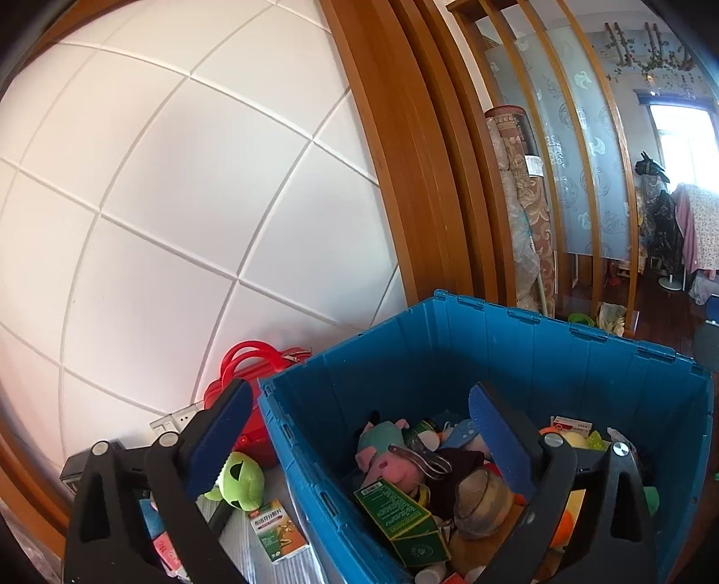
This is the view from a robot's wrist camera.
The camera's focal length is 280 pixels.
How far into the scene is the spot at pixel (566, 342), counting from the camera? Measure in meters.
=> Looks like 0.319m.
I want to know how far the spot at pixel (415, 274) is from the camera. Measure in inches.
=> Roughly 29.6in.
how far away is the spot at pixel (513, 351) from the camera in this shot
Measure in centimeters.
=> 41.4cm or so.
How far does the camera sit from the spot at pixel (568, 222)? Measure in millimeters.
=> Roughly 1038mm.
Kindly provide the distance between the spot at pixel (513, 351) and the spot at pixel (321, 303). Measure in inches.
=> Straight line: 19.9in.
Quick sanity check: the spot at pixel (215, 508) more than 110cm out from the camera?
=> No
